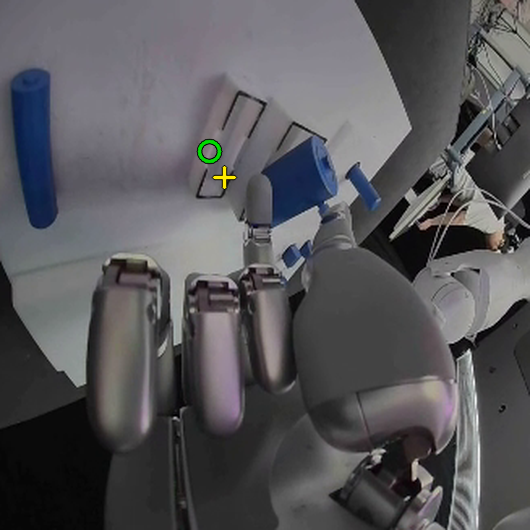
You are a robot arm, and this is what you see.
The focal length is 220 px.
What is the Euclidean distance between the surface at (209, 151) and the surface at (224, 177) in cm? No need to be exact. 2 centimeters
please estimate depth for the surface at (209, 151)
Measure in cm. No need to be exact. 10 centimeters
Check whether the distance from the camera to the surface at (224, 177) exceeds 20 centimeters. No
